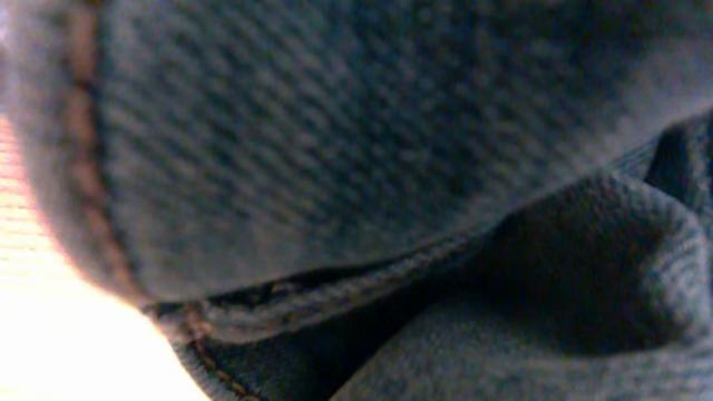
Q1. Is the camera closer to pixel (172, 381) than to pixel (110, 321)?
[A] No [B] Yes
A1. A

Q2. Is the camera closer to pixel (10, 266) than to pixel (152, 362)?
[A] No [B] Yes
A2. B

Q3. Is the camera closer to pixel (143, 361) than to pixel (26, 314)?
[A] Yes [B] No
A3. B

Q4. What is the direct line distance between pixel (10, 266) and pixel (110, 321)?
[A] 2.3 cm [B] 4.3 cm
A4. B

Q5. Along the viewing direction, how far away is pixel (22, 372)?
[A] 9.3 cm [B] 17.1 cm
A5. B

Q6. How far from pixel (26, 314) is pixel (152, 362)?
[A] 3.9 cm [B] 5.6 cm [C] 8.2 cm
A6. B

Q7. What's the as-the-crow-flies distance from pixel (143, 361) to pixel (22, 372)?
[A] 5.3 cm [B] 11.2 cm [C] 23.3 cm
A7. A

